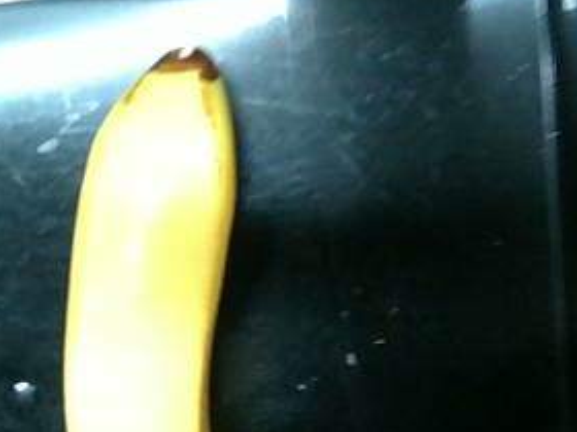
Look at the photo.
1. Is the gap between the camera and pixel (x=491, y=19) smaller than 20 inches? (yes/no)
yes
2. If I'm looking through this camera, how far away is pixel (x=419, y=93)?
roughly 8.3 inches
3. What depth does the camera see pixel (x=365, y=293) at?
roughly 8.6 inches
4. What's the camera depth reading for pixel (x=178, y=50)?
roughly 7.6 inches
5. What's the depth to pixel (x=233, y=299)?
roughly 8.5 inches
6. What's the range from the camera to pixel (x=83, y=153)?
roughly 8.3 inches
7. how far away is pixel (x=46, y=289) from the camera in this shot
roughly 8.4 inches
